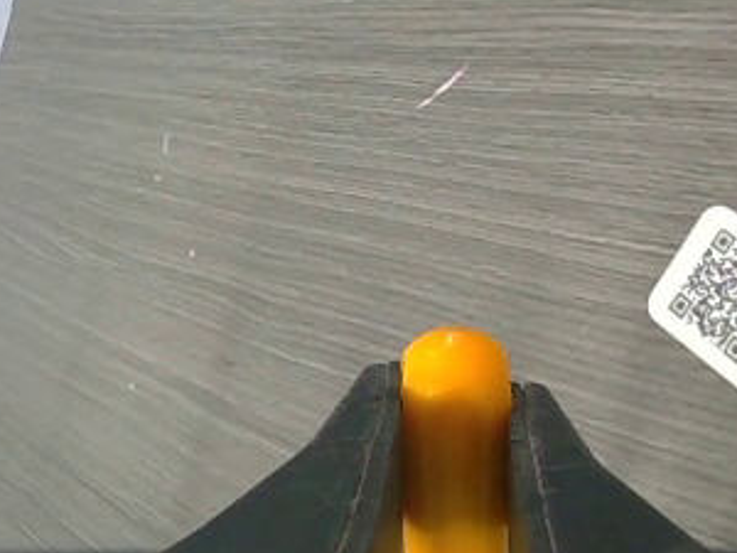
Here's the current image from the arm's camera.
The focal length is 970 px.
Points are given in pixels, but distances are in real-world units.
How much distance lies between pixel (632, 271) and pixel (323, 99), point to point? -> 17.1 centimetres
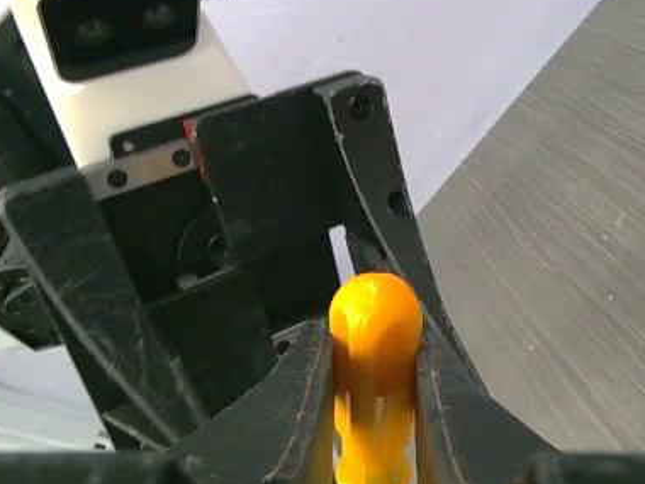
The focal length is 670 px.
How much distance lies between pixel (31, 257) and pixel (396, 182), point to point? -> 10.5 centimetres
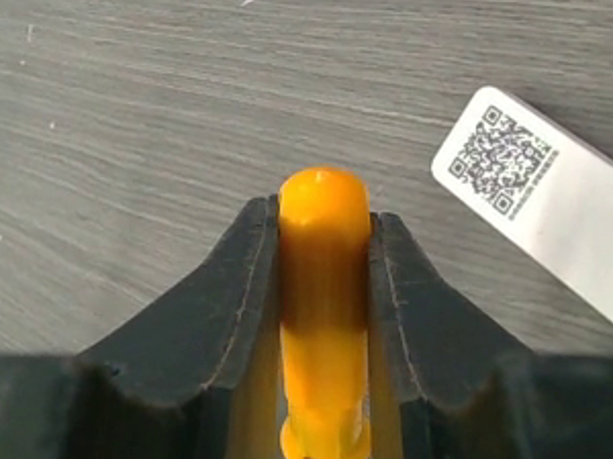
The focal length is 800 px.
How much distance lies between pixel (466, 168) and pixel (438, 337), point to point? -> 16.7 centimetres
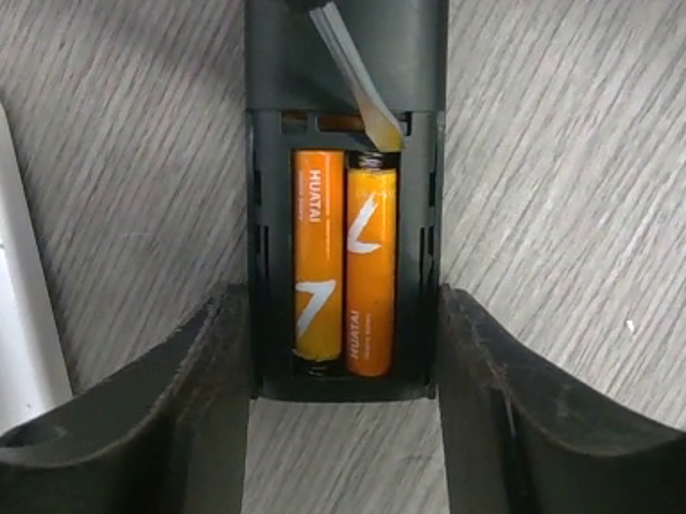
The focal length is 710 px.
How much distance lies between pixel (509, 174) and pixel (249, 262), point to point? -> 5.8 centimetres
